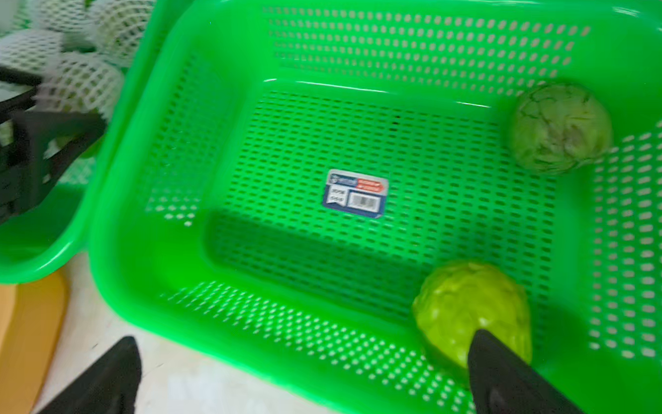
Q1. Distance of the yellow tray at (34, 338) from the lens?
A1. 285 mm

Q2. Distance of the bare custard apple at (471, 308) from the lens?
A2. 214 mm

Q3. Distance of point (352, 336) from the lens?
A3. 254 mm

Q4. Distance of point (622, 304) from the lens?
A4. 233 mm

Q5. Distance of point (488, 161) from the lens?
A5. 295 mm

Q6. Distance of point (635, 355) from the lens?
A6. 220 mm

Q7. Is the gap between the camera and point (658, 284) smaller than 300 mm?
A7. yep

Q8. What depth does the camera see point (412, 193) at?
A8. 298 mm

